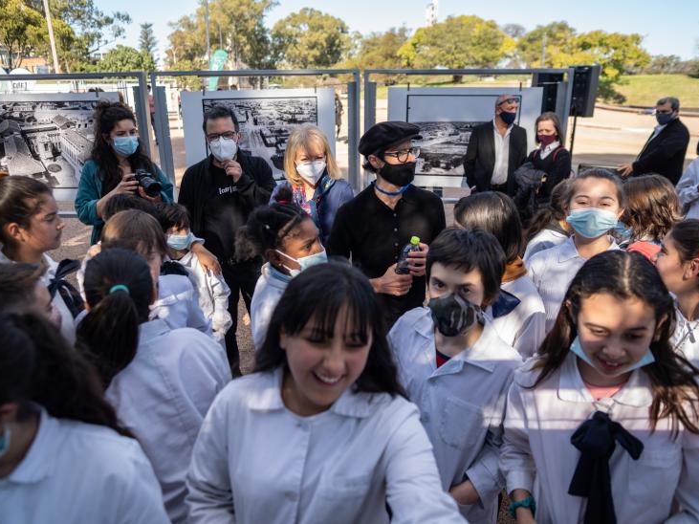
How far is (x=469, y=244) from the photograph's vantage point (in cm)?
204

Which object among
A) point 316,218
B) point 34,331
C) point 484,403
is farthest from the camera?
point 316,218

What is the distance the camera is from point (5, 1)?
1057 inches

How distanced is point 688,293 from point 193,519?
209 cm

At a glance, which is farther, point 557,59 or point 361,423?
point 557,59

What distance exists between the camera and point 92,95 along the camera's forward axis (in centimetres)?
569

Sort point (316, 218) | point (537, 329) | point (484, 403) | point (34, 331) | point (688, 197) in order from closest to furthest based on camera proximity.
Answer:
point (34, 331) → point (484, 403) → point (537, 329) → point (316, 218) → point (688, 197)

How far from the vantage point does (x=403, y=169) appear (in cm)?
317

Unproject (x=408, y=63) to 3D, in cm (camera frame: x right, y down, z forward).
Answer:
(633, -2123, 5832)

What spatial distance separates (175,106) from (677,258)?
90.4ft

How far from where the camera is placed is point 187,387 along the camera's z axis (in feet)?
5.76

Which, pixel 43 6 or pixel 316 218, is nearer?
pixel 316 218

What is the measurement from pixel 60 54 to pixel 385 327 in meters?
42.8

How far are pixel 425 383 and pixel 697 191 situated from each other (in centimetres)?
423

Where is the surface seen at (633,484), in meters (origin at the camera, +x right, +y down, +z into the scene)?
(0.84, 0.65, 1.61)

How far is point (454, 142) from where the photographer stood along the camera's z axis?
626 cm

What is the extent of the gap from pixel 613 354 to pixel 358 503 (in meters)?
0.87

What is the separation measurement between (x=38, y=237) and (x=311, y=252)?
1.33 metres

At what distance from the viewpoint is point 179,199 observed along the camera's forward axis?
390cm

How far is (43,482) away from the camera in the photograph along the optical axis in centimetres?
111

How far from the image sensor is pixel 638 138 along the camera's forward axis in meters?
21.7

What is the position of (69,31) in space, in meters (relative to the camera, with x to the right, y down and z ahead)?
(-17.93, -14.77, 34.55)
